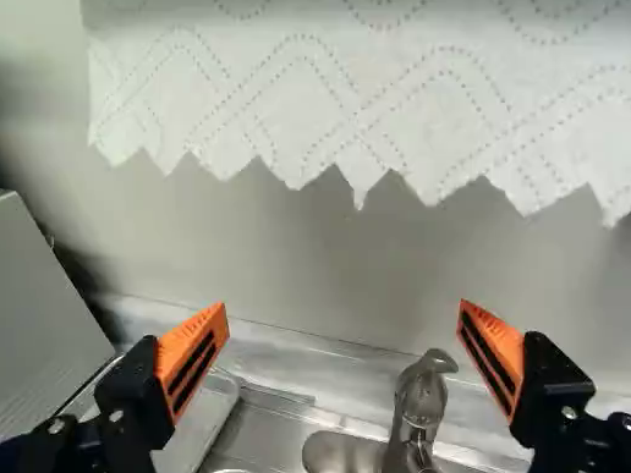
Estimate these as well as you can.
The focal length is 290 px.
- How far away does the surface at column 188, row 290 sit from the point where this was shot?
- approximately 18.7 inches
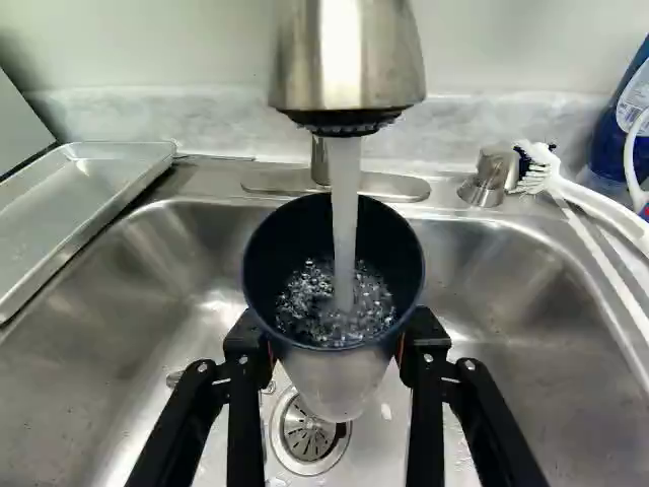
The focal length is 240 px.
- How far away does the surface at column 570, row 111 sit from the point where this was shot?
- approximately 11.7 inches
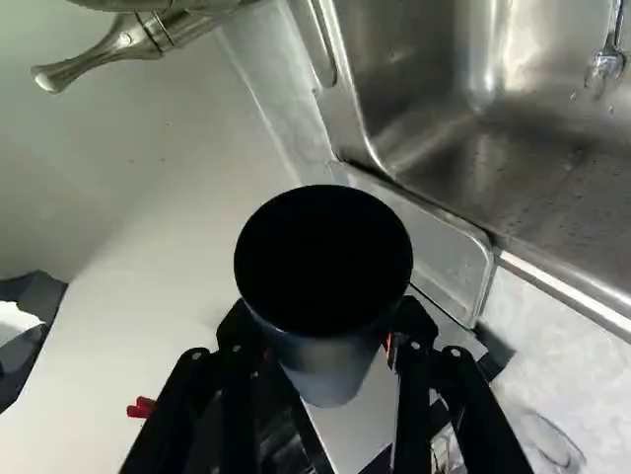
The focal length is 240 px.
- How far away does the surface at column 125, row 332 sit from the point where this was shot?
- approximately 19.1 inches
